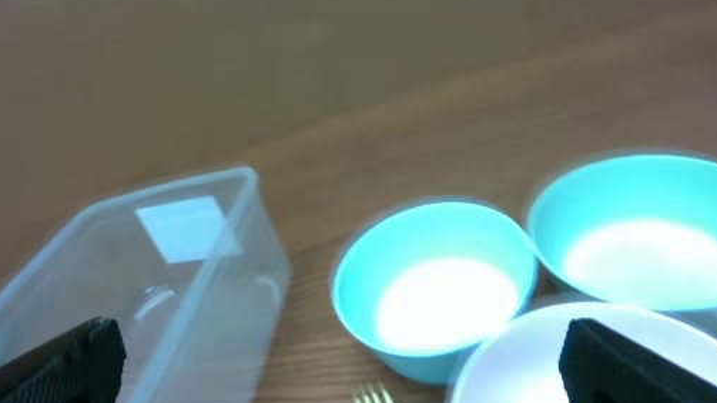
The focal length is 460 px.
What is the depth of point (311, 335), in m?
0.33
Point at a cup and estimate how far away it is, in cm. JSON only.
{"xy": [432, 285], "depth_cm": 32.2}
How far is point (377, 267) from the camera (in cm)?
31.3
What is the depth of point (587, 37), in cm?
54.5
